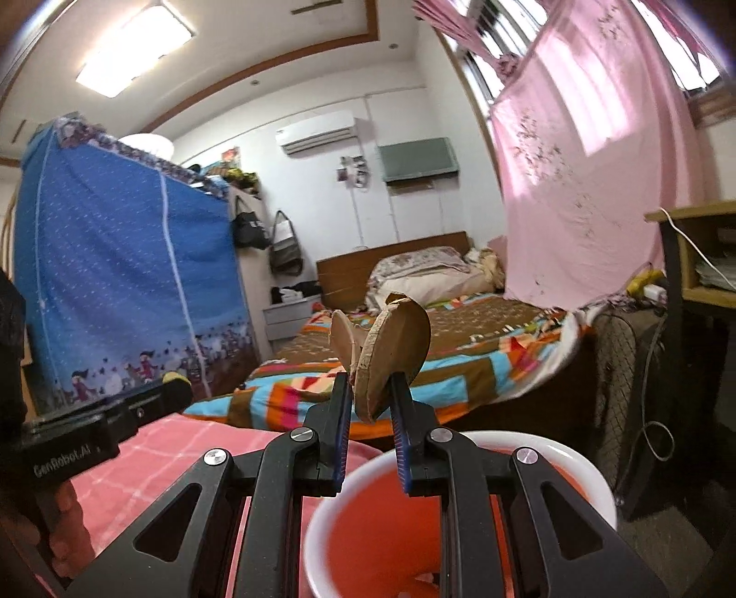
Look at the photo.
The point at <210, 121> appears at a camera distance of 260 cm.
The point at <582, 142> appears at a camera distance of 71 cm.
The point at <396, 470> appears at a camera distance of 29 cm.
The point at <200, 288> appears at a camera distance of 140 cm.
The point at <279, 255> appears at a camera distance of 259 cm.
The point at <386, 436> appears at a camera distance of 58 cm.
